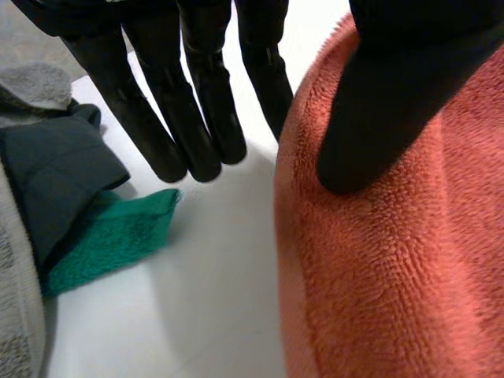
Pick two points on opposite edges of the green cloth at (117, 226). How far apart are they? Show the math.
Actual span ~ 7.4 cm
Opposite edges: (51, 255), (177, 202)
Apparent span = sqrt((177 - 51)**2 + (255 - 202)**2) = 137 px
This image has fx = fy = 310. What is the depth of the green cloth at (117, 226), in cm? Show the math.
Depth = focal length * actual span / apparent span = 310 * 7.4 / 137 = 16.7 cm
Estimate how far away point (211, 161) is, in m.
0.129
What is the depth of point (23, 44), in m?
0.464
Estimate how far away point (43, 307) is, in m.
0.155
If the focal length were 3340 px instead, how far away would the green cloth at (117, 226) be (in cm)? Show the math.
Depth = focal length * actual span / apparent span = 3340 * 7.4 / 137 = 180.4 cm
